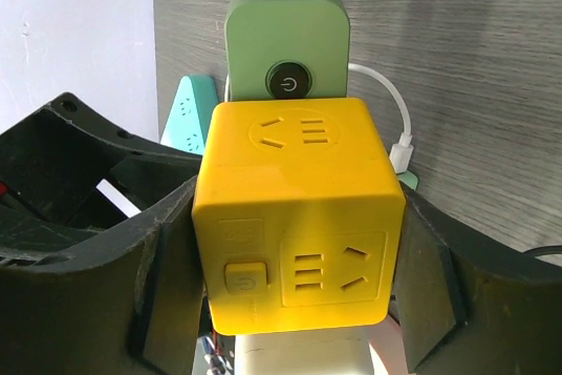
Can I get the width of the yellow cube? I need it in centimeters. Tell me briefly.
Something like 5.6 cm.
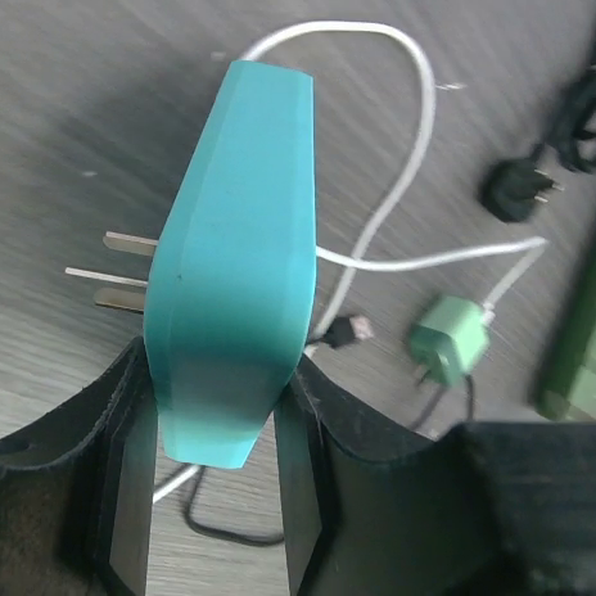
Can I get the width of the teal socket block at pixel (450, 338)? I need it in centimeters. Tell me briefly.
Something like 4.9 cm.
